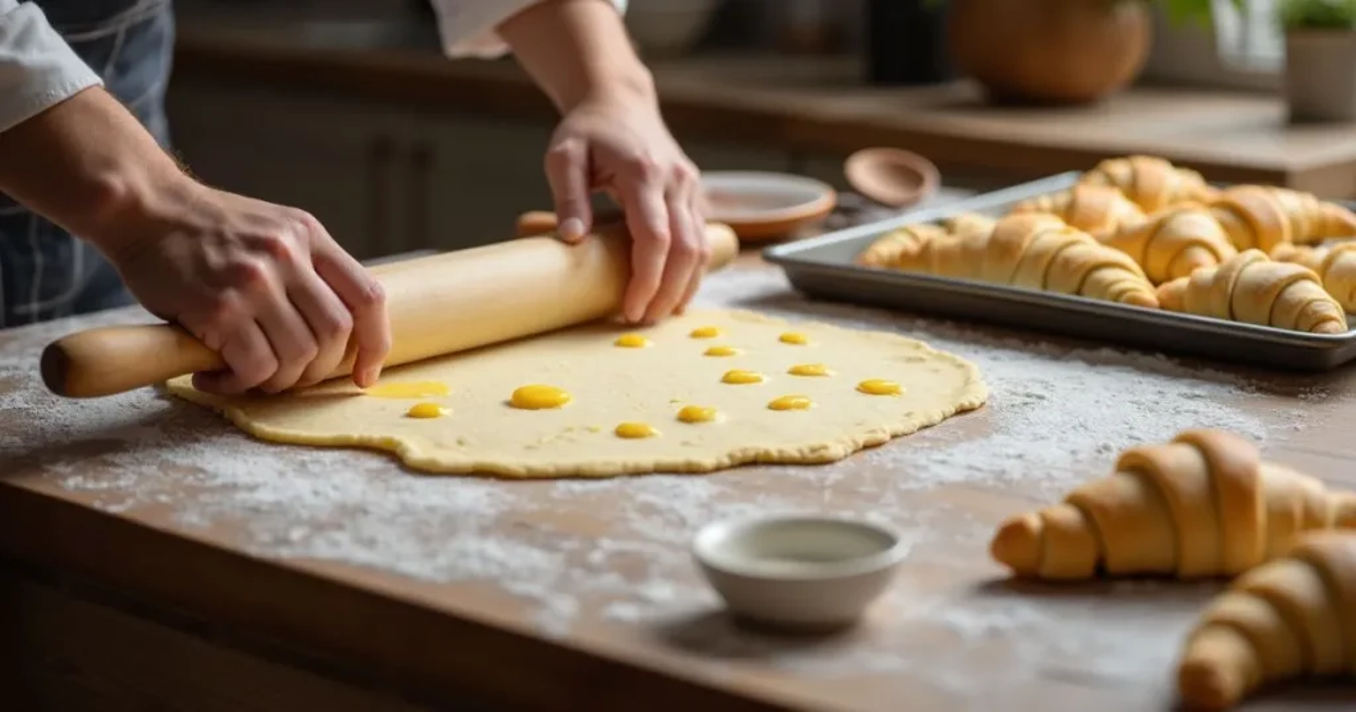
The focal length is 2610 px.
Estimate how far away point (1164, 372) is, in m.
1.455
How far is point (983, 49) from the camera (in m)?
2.437
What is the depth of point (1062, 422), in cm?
135.6
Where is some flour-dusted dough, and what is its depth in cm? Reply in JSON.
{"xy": [629, 397], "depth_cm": 140.4}
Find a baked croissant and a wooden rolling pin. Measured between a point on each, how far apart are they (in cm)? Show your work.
Baked croissant: pixel (1032, 260), depth: about 156.6 cm
Wooden rolling pin: pixel (411, 306), depth: about 143.9 cm
Offset in the image plane: about 36.1 cm
Depth offset = 156.6 - 143.9 = 12.7 cm
Straight-line distance = sqrt(offset in the image plane^2 + depth offset^2) = sqrt(36.1^2 + 12.7^2) = 38.3 cm
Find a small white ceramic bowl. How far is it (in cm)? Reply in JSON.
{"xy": [799, 567], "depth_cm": 111.5}
